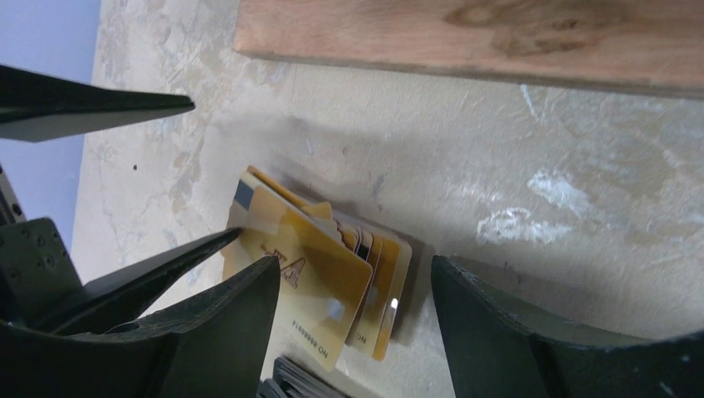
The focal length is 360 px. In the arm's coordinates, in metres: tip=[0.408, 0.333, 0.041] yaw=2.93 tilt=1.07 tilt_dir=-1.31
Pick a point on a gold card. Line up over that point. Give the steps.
Gold card: at (326, 275)
Where the gripper would land: (356, 267)
Offset right in the image ≈ -0.015 m
Offset up in the image ≈ -0.004 m
Image right, in the arm's axes = (cos(yaw), sin(yaw)) = (cos(2.93), sin(2.93)) = (-0.978, 0.210)
Image up, in the arm's axes = (-sin(yaw), cos(yaw)) = (-0.210, -0.978)
Move = offset right × image right + offset up × image up = -0.015 × (-0.978, 0.210) + (-0.004) × (-0.210, -0.978) = (0.016, 0.001) m
Goal = tip + move = (0.408, 0.333) + (0.016, 0.001) = (0.424, 0.334) m
Length of the move = √(0.016² + 0.001²) = 0.016 m
Already lined up (within 0.02 m)? 0.016 < 0.02, so yes
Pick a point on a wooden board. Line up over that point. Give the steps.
Wooden board: at (607, 45)
Where the gripper would land: (356, 267)
Offset right in the image ≈ 0.089 m
Offset up in the image ≈ 0.071 m
Image right, in the arm's axes = (cos(yaw), sin(yaw)) = (cos(2.93), sin(2.93)) = (-0.978, 0.210)
Image up, in the arm's axes = (-sin(yaw), cos(yaw)) = (-0.210, -0.978)
Move = offset right × image right + offset up × image up = 0.089 × (-0.978, 0.210) + 0.071 × (-0.210, -0.978) = (-0.102, -0.051) m
Goal = tip + move = (0.408, 0.333) + (-0.102, -0.051) = (0.306, 0.282) m
Length of the move = √((-0.102)² + (-0.051)²) = 0.114 m
Already lined up (within 0.02 m)? 0.114 ≥ 0.02, so no
